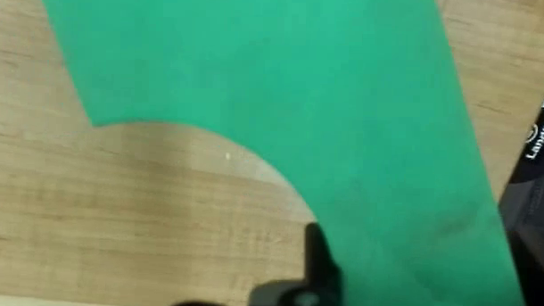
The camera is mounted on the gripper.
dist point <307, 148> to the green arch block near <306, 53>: 2.0 centimeters
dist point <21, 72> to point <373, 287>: 19.0 centimeters
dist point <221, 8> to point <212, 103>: 2.0 centimeters
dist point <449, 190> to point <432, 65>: 2.6 centimeters
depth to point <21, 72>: 27.0 centimeters
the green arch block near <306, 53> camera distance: 13.7 centimeters
